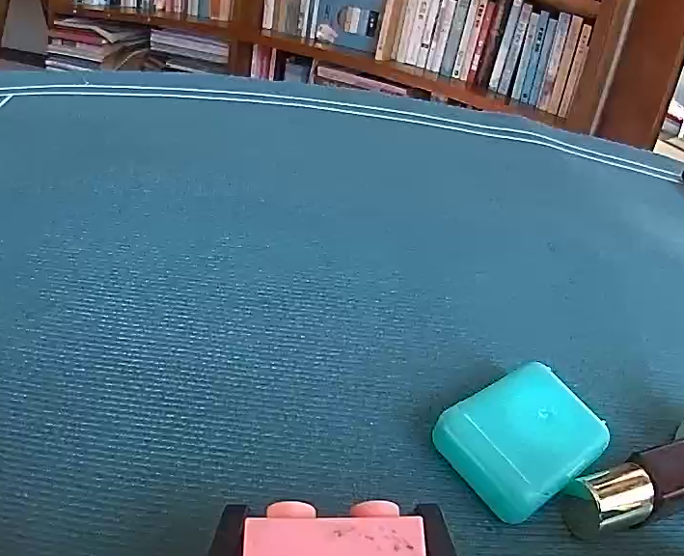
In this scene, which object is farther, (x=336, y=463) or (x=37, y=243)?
(x=37, y=243)

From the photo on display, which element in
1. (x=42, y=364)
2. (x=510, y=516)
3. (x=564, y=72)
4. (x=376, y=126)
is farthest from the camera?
(x=564, y=72)

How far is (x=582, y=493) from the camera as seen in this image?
150 millimetres

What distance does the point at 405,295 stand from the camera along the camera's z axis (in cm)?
23.0

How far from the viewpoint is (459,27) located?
1.124 m

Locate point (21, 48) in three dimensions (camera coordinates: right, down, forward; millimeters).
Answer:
(-1104, -854, 1769)

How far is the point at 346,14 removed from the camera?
1.234 meters

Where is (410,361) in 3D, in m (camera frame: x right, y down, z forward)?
(0.023, 0.028, 0.200)

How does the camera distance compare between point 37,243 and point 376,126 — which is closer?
point 37,243

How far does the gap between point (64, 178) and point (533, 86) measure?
1034mm

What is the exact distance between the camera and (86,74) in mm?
395

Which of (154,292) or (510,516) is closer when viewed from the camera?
(510,516)

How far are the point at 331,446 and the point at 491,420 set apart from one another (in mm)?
47

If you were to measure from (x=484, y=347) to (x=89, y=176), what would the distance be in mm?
201

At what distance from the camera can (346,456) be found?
0.535 feet

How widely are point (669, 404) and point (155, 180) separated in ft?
0.813

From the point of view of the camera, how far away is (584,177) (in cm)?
38.1

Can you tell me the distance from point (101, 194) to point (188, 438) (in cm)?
14.9

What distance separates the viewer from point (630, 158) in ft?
1.453

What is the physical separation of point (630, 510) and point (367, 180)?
209mm

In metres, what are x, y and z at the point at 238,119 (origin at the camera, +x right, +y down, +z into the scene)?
(-0.062, -0.098, 0.352)

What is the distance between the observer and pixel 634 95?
3.742 ft

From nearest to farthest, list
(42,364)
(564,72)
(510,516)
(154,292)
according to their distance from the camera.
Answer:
(510,516) → (42,364) → (154,292) → (564,72)
